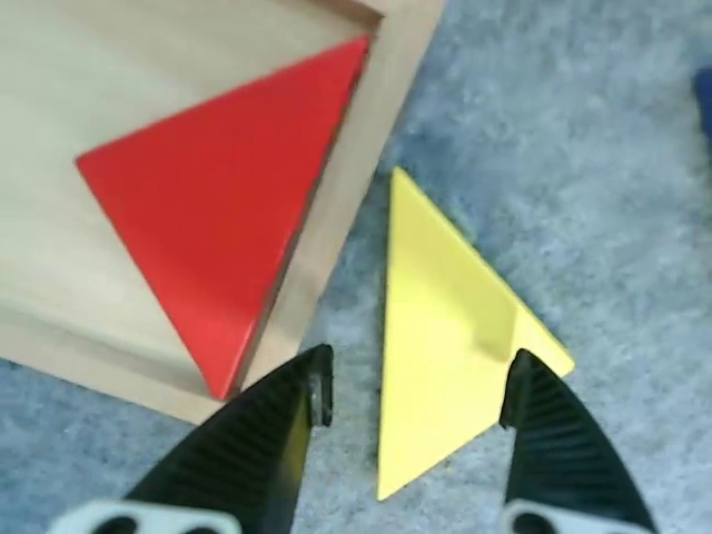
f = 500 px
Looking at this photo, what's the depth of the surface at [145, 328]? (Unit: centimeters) about 13.3 cm
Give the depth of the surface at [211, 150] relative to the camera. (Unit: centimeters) about 10.8 cm
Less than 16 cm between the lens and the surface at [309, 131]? yep
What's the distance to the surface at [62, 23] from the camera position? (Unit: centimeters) about 10.6 cm
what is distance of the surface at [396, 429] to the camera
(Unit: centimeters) about 14.3 cm
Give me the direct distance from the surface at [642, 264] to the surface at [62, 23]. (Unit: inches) about 5.7 in
